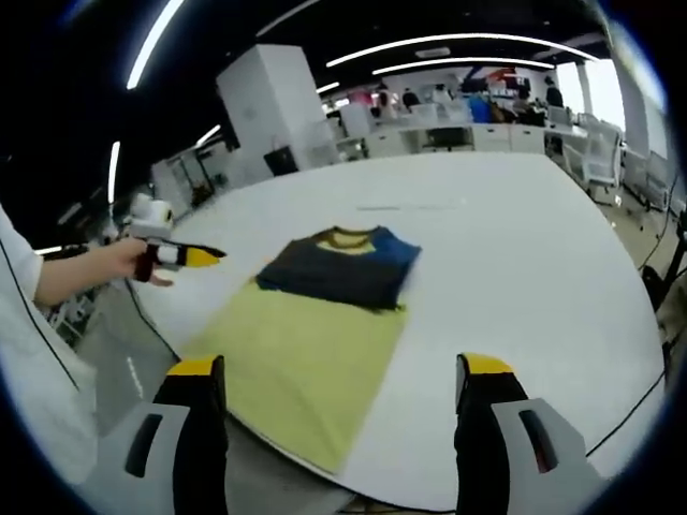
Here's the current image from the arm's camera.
[request] The folded dark garment at column 341, row 268 is less than 0.8 m from camera, true? Write 1 for yes and 0 for no.
[reply] 1
[request] Give an estimate of the distance between the spot at column 189, row 290 and the folded dark garment at column 341, row 268. Reply in plain English.
[reply] Somewhere around 0.479 m.
[request] As seen in the photo, which lies farther from the camera: the spot at column 511, row 160 or the spot at column 522, row 255? Reply in plain English.
[reply] The spot at column 511, row 160 is deeper.
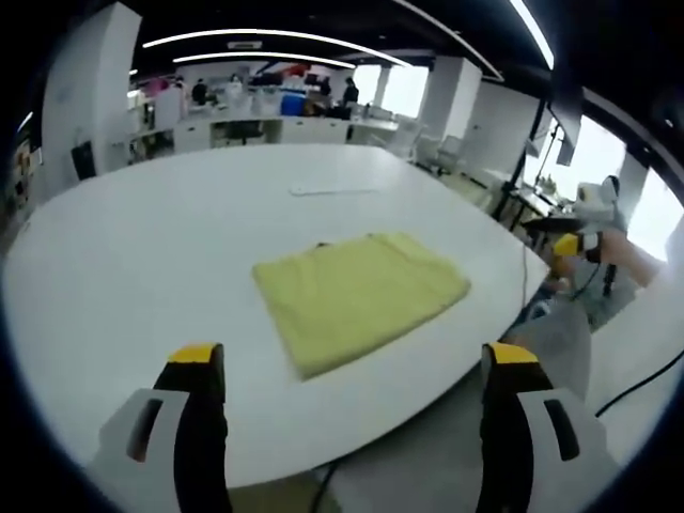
[request] The thin pale strip at column 333, row 192 is less than 1 m from camera, true? Write 1 for yes and 0 for no.
[reply] 1
[request] Give an estimate of the distance between the spot at column 255, row 151 and the spot at column 335, row 154. Reply in plain English.
[reply] Somewhere around 0.378 m.
[request] As seen in the photo, which lies farther from the camera: the spot at column 288, row 260 or the spot at column 234, row 416? Reply in plain English.
[reply] The spot at column 288, row 260 is deeper.
